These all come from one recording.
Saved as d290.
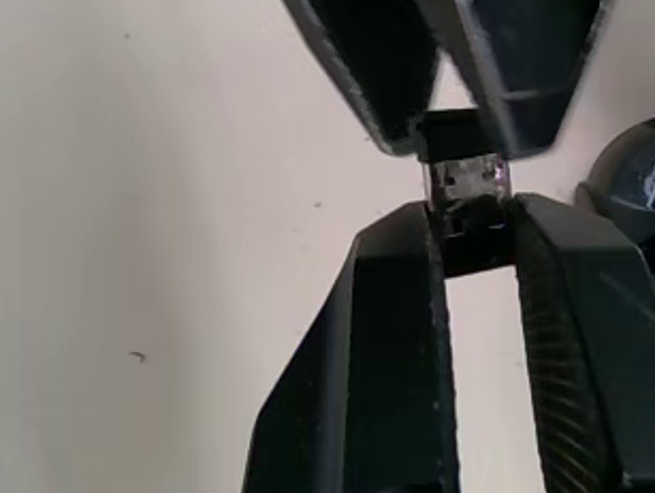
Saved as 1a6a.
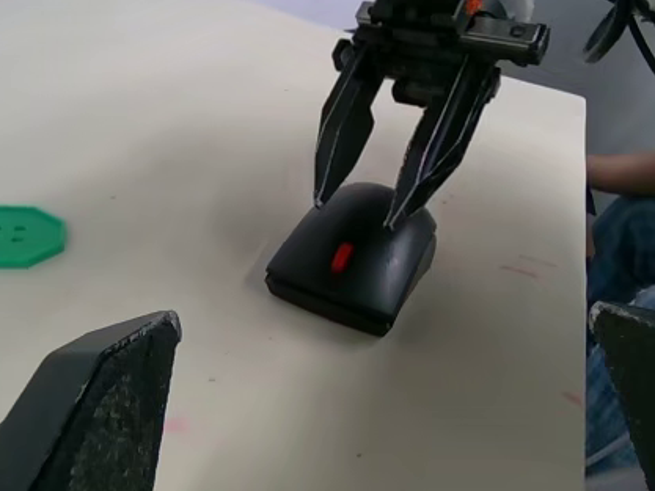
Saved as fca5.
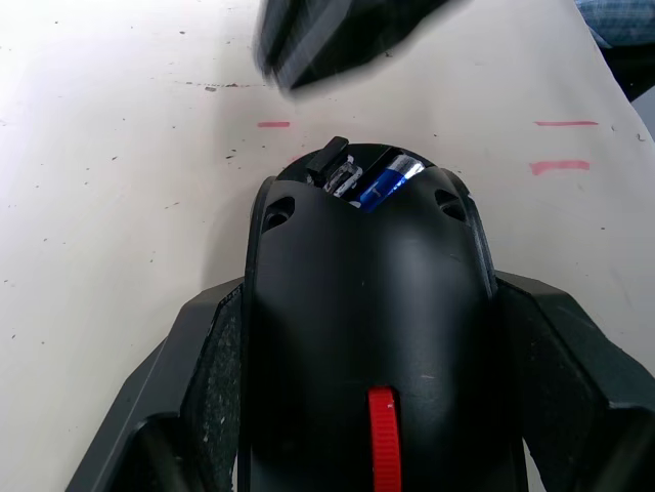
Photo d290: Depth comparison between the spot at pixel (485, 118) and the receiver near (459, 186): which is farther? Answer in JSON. {"estimate": "receiver near (459, 186)"}
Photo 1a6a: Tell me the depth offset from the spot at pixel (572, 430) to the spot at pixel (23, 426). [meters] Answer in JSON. {"estimate_m": -0.161}
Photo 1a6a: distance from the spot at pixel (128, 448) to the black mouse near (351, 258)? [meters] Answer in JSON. {"estimate_m": 0.185}
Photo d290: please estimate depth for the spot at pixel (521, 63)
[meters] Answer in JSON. {"estimate_m": 0.069}
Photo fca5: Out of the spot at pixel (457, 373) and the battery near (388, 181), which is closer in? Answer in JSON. {"estimate": "spot at pixel (457, 373)"}
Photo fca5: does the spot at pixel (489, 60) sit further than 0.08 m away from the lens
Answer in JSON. {"estimate": true}
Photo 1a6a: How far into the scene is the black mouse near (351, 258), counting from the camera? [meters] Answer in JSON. {"estimate_m": 0.259}
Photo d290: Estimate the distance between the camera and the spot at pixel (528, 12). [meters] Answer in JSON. {"estimate_m": 0.068}
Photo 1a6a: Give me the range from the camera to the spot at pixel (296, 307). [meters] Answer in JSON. {"estimate_m": 0.259}
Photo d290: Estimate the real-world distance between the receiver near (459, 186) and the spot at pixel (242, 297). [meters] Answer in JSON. {"estimate_m": 0.134}
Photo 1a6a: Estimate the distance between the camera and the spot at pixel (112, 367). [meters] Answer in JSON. {"estimate_m": 0.074}
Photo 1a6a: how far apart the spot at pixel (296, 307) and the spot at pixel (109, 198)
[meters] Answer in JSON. {"estimate_m": 0.121}
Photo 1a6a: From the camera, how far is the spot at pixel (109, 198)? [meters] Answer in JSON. {"estimate_m": 0.310}
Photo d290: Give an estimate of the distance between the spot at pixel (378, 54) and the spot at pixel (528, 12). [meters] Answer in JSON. {"estimate_m": 0.031}
